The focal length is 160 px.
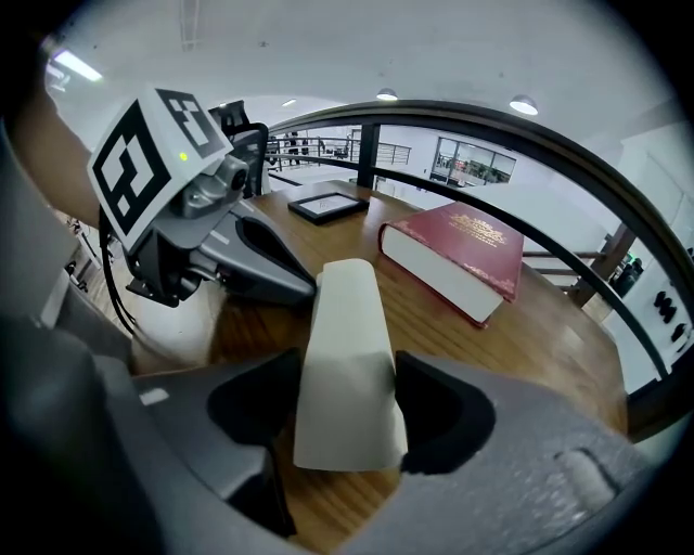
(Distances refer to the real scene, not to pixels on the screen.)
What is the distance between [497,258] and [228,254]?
0.271 meters

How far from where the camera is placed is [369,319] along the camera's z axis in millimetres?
109

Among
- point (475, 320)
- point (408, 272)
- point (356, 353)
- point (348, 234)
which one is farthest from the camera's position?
point (348, 234)

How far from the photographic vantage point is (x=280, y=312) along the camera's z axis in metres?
0.154

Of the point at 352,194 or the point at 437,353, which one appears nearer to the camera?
the point at 437,353

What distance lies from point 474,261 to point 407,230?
86 millimetres

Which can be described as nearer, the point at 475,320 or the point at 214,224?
the point at 214,224

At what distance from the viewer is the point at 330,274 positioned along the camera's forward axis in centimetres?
14.6

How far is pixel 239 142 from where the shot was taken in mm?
616

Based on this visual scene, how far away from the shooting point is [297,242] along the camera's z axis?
248mm

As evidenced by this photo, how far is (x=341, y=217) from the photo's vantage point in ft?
1.054

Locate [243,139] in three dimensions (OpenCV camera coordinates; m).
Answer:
(-0.533, -0.685, 0.611)

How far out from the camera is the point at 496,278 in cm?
13.0

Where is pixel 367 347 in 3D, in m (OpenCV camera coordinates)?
(0.012, 0.047, 0.097)

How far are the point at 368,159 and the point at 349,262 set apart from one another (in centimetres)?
55.6

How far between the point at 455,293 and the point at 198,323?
10.99 inches

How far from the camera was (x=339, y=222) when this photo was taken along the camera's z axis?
11.87 inches

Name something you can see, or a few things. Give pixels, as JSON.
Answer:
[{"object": "glasses case", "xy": [341, 325]}]
